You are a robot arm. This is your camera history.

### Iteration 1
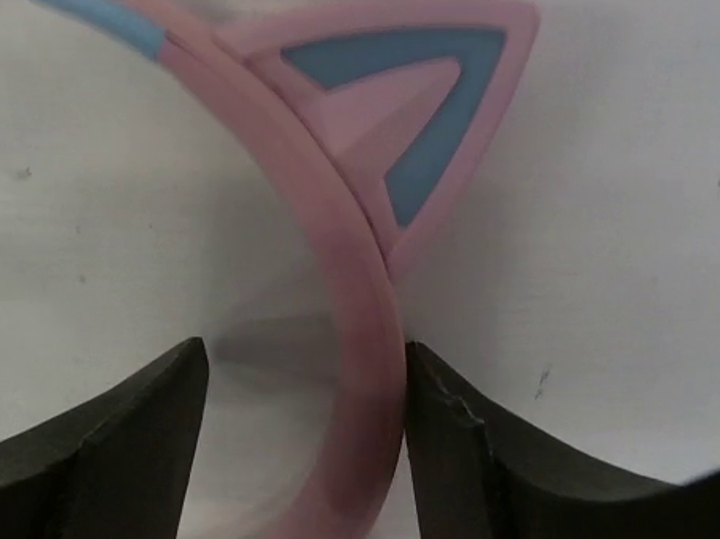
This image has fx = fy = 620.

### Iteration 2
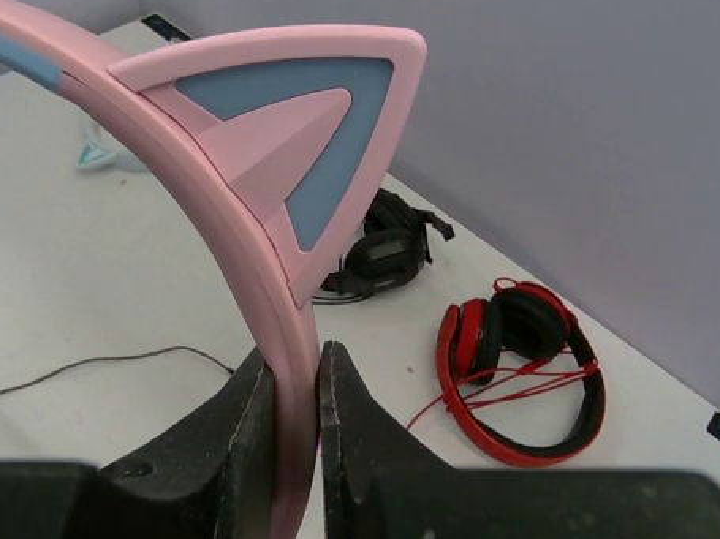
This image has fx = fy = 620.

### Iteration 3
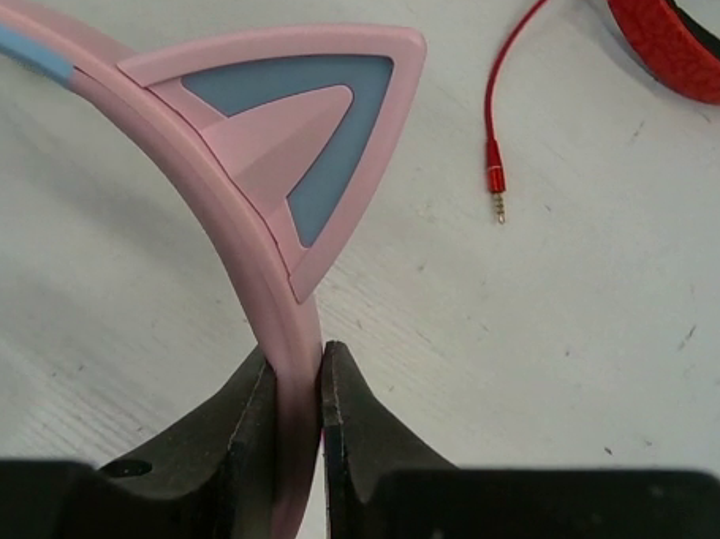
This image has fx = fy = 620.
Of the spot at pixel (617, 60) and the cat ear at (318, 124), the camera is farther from the spot at pixel (617, 60).
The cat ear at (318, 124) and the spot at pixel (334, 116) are 3 millimetres apart.
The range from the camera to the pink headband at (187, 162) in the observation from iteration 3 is 106 millimetres.
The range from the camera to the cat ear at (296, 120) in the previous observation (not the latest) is 107 millimetres.
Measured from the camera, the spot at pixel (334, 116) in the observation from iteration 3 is 107 millimetres away.
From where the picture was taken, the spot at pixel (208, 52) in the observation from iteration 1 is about 100 millimetres away.
